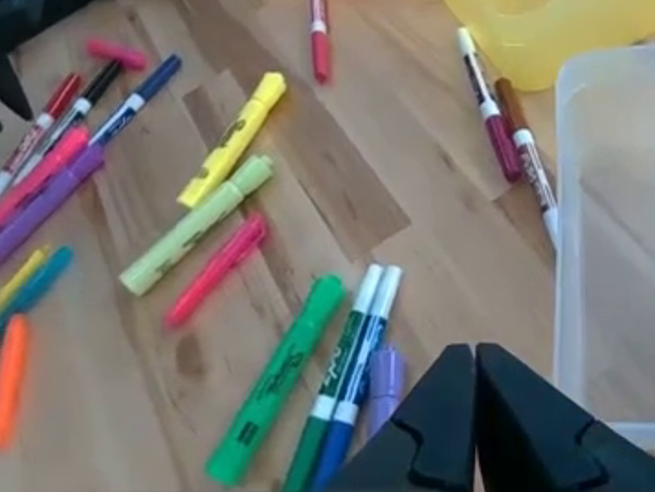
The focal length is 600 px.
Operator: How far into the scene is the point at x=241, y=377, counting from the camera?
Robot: ~34.1 cm
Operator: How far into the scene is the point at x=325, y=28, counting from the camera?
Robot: ~46.4 cm
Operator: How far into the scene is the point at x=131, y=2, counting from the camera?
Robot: ~60.9 cm
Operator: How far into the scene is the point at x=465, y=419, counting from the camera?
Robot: ~7.2 cm
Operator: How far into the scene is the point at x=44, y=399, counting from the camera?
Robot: ~39.1 cm
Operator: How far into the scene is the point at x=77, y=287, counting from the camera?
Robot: ~43.1 cm
